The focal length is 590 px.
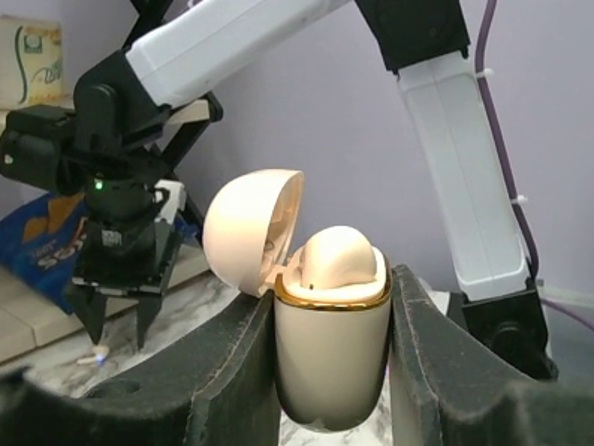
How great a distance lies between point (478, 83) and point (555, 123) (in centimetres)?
33.9

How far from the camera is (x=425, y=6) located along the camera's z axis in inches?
15.15

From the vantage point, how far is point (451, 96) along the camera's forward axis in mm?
411

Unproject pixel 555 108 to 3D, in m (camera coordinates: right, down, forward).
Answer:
(0.319, -0.141, 0.688)

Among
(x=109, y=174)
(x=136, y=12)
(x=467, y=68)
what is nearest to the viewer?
(x=467, y=68)

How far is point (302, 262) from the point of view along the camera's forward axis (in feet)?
0.39

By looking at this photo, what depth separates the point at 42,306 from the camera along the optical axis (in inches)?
26.42

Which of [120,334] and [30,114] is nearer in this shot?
[30,114]

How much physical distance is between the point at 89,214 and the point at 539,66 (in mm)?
529

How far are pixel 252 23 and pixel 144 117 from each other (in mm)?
118

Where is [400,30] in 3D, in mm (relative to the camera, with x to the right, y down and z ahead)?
(71, -133, 395)

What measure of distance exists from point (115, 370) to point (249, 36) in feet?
1.18

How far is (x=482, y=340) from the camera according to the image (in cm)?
46.5

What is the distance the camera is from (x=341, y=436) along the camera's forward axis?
0.106 feet

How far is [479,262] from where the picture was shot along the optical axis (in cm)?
45.1

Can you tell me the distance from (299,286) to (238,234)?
0.050 ft

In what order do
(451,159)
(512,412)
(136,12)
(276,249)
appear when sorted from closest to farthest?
(512,412)
(276,249)
(451,159)
(136,12)

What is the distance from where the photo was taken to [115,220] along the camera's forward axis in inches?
21.00

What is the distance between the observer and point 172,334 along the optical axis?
0.67 m

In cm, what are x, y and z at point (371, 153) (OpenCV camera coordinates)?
(10.2, -9.4, 78.6)

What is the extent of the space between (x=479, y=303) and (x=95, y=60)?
0.66 meters

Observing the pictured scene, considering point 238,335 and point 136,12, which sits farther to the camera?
point 136,12

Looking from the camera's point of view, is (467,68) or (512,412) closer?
(512,412)
